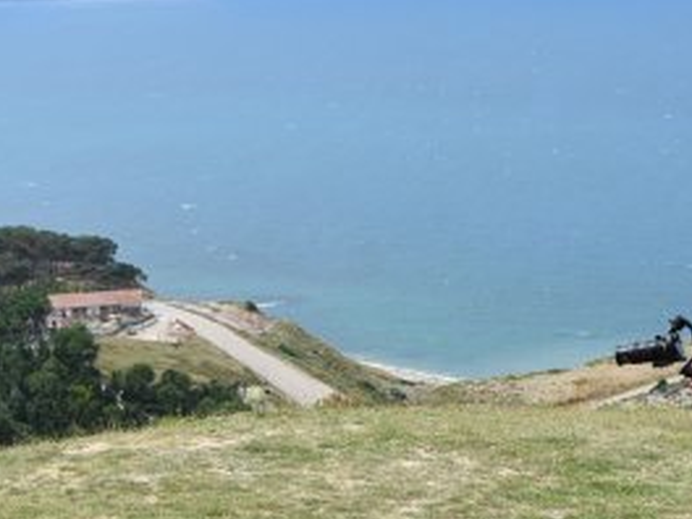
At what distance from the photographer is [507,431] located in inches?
538

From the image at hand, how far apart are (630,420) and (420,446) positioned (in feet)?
11.0

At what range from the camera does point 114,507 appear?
1040 cm

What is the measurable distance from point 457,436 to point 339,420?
153cm

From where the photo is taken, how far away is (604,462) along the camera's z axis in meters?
12.0

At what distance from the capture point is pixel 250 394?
215 feet

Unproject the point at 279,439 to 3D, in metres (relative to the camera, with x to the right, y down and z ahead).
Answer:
(-0.67, 1.81, 13.13)

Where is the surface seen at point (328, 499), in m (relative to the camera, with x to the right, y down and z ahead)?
(-0.14, 1.95, 10.62)

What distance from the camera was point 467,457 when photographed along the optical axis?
1225 cm

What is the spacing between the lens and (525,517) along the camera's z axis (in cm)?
1003

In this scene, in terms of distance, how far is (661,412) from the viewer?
16.5 meters

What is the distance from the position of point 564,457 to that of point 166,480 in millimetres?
3712

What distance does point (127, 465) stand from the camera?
12028 millimetres

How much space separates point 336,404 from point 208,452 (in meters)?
4.84

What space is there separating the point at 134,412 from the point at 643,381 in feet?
81.6

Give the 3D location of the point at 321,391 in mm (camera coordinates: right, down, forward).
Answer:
(-1413, 7499, 74008)

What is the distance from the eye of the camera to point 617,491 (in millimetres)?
10938
